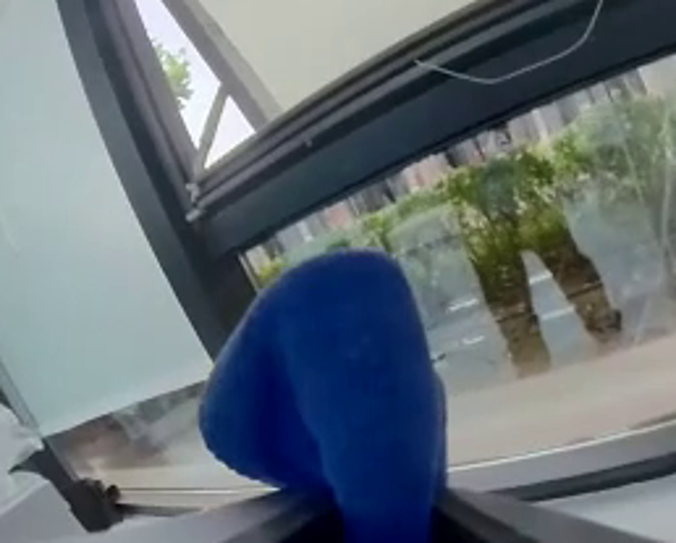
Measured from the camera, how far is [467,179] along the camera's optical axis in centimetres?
63.9

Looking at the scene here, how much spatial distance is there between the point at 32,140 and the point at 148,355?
2.213 ft

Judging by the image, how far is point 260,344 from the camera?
0.105 metres

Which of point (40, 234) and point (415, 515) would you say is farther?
point (40, 234)

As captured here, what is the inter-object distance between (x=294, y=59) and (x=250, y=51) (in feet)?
0.349

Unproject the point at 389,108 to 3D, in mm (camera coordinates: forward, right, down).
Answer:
(492, 63, -212)

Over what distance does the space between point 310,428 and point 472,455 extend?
2.496 feet

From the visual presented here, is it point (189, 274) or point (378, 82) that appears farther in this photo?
point (189, 274)

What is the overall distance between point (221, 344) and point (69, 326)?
776 millimetres

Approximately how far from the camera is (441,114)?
473mm

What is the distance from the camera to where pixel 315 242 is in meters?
0.761

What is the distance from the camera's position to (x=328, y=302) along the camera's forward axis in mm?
100

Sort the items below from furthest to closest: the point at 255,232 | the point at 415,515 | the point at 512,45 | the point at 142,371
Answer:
the point at 142,371 → the point at 255,232 → the point at 512,45 → the point at 415,515

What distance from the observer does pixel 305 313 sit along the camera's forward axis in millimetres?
100

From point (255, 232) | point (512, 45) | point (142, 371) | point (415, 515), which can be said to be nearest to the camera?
point (415, 515)

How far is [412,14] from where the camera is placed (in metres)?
0.655

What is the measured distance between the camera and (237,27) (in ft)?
2.554

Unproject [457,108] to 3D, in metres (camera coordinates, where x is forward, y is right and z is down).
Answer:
(0.463, 0.146, -0.206)

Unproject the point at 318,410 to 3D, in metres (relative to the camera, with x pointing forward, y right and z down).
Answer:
(0.094, -0.005, 0.034)

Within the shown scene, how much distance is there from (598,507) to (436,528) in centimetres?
65.5

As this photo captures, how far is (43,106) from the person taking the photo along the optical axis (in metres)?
0.893

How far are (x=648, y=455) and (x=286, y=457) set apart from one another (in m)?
0.682

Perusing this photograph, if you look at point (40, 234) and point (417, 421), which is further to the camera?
point (40, 234)
